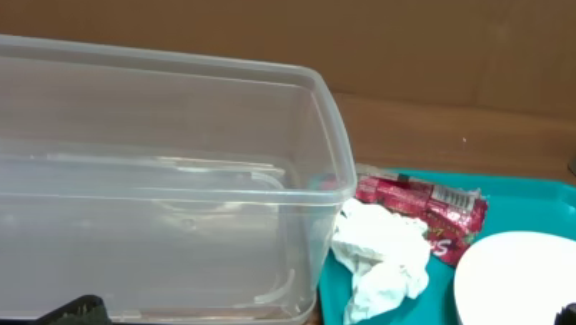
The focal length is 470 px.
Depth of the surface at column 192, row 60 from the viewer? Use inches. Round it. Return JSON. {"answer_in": 15}
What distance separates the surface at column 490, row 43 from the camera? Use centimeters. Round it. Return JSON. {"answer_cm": 59}
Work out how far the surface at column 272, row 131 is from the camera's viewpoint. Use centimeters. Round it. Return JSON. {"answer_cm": 41}
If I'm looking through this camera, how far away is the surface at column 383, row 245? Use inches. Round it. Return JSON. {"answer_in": 12}
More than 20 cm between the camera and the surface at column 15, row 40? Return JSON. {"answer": true}
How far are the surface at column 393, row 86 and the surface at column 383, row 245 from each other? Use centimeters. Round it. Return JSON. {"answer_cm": 35}
